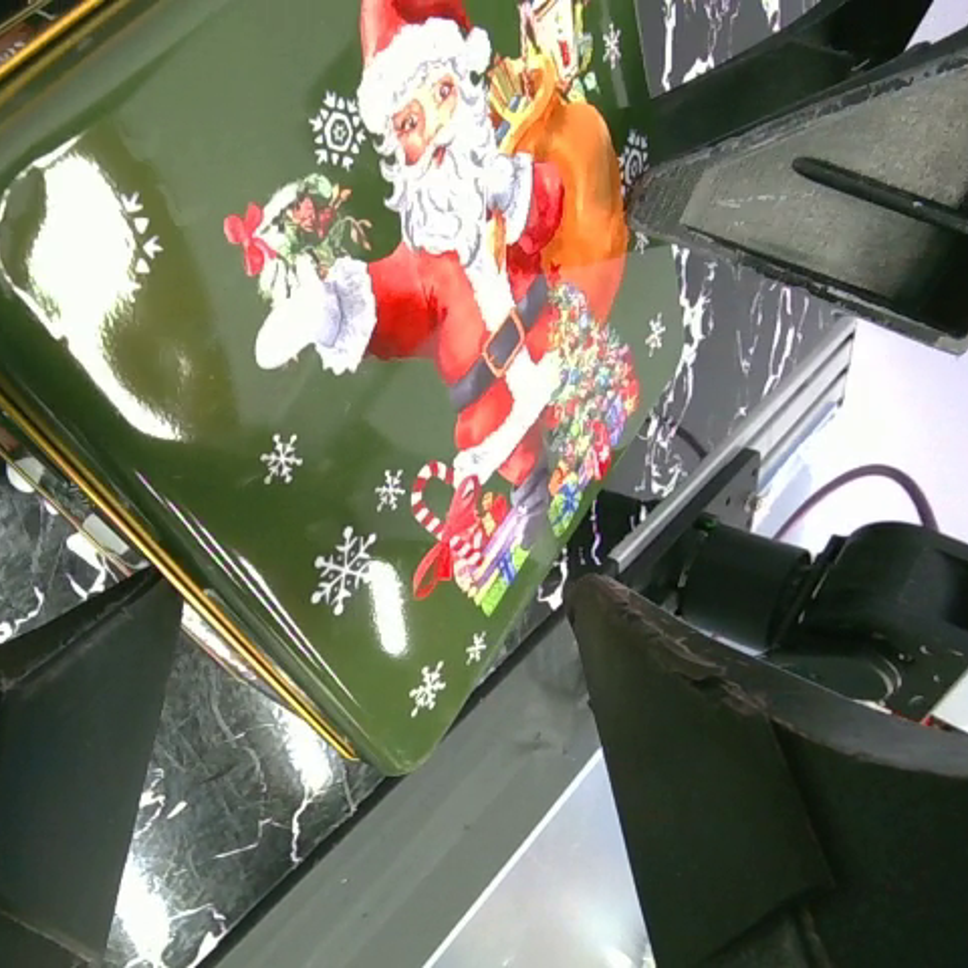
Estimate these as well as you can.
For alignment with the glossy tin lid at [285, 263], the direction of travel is left.
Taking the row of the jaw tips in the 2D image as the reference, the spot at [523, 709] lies below it.
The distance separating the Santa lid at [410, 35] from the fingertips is 0.097 meters.
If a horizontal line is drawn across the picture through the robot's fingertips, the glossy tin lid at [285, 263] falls above it.
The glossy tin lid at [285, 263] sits 0.123 meters from the camera.
